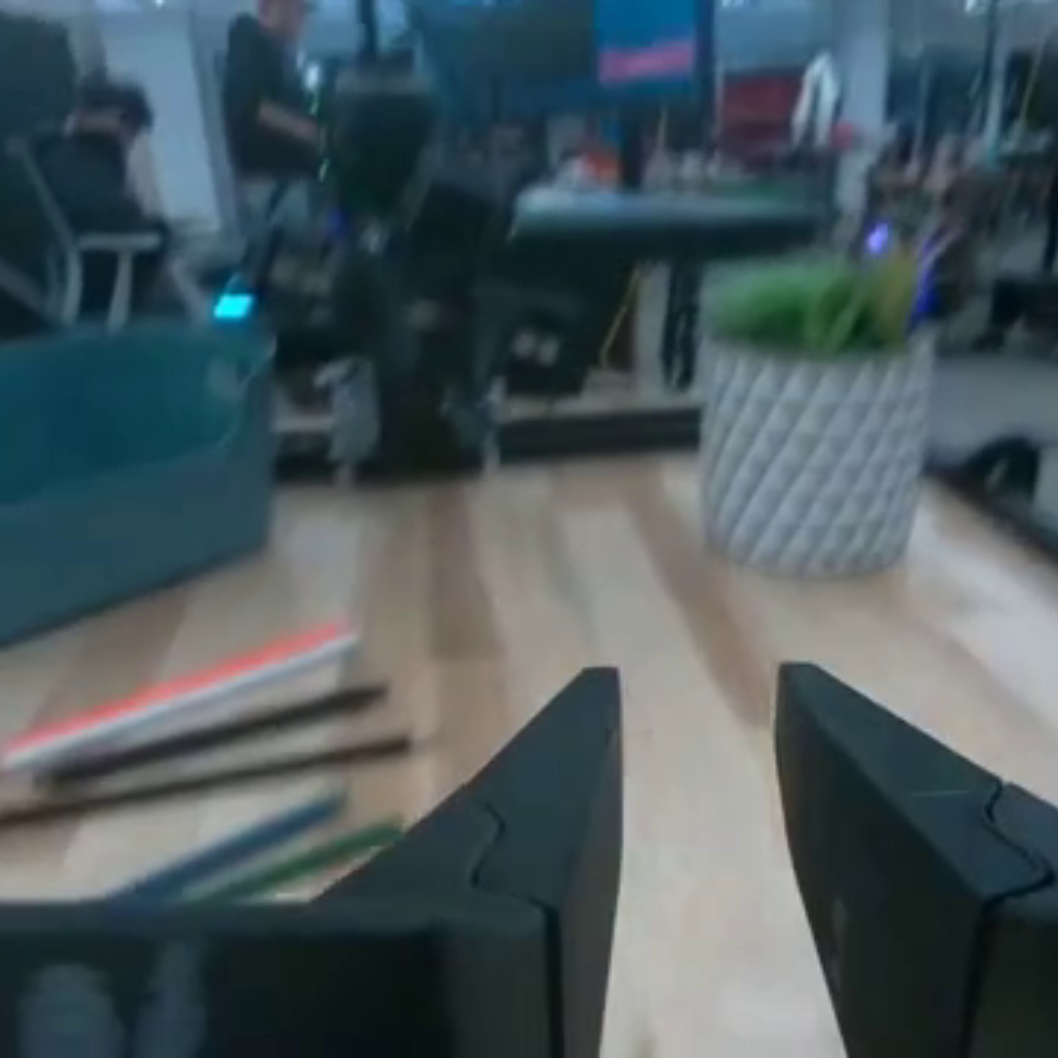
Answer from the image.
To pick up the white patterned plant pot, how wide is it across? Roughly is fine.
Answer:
124 millimeters.
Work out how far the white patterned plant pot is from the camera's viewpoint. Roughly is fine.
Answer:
516 millimeters.
